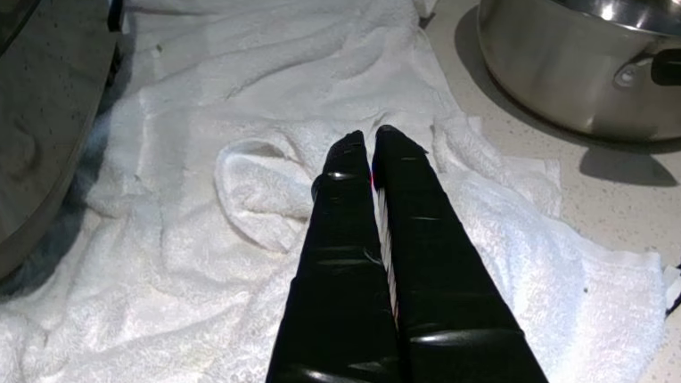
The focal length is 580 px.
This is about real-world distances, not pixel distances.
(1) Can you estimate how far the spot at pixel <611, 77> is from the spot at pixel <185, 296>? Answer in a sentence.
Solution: Measured point to point, the spot at pixel <185, 296> and the spot at pixel <611, 77> are 0.333 m apart.
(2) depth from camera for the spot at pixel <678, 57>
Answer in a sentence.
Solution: The distance from the camera to the spot at pixel <678, 57> is 0.354 m.
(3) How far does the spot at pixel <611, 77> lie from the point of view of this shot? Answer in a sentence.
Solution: The picture puts the spot at pixel <611, 77> at a depth of 0.418 m.
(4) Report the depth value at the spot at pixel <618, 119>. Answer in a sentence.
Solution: By my estimate, the spot at pixel <618, 119> is 0.443 m from the camera.
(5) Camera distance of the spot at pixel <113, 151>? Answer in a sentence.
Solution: Measured from the camera, the spot at pixel <113, 151> is 0.414 m away.
